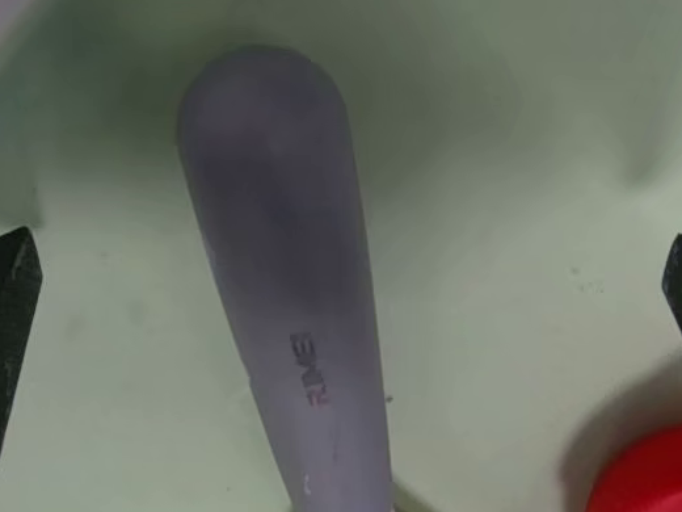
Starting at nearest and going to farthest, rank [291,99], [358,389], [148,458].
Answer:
1. [291,99]
2. [358,389]
3. [148,458]

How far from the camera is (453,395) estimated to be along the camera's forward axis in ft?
0.512

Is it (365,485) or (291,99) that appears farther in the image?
(365,485)

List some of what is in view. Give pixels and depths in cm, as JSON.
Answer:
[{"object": "peeler", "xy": [297, 335], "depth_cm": 12.0}]

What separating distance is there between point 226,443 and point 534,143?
7.5 centimetres

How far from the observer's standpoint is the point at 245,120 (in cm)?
10.8

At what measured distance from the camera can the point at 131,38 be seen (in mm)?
121

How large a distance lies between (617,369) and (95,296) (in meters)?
0.095

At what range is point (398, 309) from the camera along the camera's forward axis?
146 mm

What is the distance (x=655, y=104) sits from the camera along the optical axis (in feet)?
0.452

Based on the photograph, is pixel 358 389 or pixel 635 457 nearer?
pixel 358 389

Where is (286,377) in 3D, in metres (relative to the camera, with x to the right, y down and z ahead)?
(-0.008, 0.018, 0.125)

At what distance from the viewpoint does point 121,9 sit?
11.9 centimetres

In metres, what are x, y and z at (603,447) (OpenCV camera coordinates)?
(0.051, 0.037, 0.166)

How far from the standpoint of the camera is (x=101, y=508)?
15.5cm

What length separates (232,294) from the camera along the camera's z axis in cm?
12.1

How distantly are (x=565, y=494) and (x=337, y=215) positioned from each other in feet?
0.291

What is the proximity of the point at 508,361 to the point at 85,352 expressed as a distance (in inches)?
2.94
